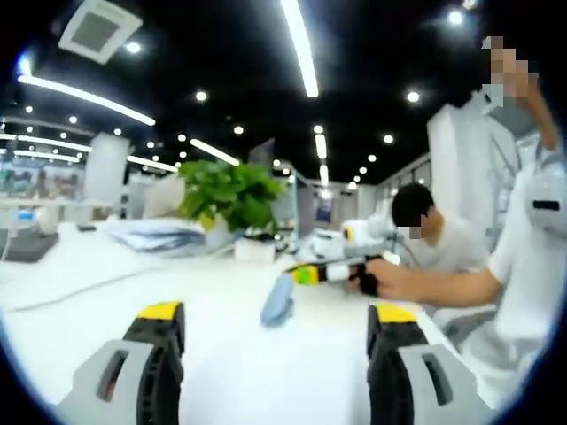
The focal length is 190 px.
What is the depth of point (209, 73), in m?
2.063
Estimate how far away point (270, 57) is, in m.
1.831
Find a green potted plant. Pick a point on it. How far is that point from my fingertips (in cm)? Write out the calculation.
Where the fingertips would meet: at (280, 292), depth ≈ 12.4 cm
Green potted plant: at (229, 198), depth ≈ 40.1 cm
Ahead = object depth - fingertip depth = 40.1 - 12.4 = 27.7 cm
Right of the fingertips ≈ -11.7 cm
Down from the fingertips ≈ -9.5 cm
Total distance = √(ahead² + right² + down²) = √(27.7² + (-11.7)² + (-9.5)²) = 31.5 cm
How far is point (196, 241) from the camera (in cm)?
54.2
